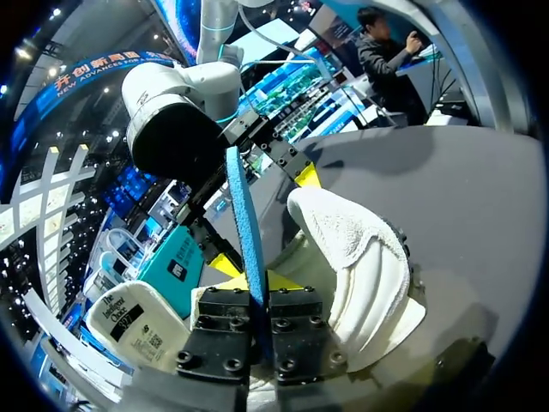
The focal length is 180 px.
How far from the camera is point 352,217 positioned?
7.5cm

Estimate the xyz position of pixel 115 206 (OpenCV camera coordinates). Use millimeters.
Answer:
(-5346, 36, 4690)

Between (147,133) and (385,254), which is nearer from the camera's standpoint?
(385,254)

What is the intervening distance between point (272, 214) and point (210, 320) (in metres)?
0.38

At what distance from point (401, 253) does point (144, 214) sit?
6.72 meters

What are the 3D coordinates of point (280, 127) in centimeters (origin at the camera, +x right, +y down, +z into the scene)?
(15.4, -101.7, 222.1)

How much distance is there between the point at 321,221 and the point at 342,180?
0.26 meters

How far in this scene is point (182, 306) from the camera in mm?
335

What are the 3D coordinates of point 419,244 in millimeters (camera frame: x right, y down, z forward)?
(140, 36, 121)

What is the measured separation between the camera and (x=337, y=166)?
364mm

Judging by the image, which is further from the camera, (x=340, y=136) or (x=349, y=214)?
(x=340, y=136)

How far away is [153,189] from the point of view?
5442 millimetres

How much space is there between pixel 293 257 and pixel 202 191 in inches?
4.18

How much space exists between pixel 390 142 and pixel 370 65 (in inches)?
40.94

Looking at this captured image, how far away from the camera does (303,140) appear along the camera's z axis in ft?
2.67

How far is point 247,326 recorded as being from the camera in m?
0.07

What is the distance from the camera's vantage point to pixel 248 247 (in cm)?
8.8

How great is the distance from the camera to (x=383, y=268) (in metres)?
0.07

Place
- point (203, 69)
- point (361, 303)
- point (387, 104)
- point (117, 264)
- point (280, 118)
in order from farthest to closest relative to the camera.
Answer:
point (117, 264), point (280, 118), point (387, 104), point (203, 69), point (361, 303)

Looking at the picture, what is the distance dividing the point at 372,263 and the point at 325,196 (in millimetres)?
39

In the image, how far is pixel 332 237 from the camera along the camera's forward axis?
0.247ft

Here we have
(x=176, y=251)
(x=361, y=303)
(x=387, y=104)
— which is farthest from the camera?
(x=387, y=104)

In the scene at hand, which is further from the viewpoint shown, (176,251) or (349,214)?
(176,251)
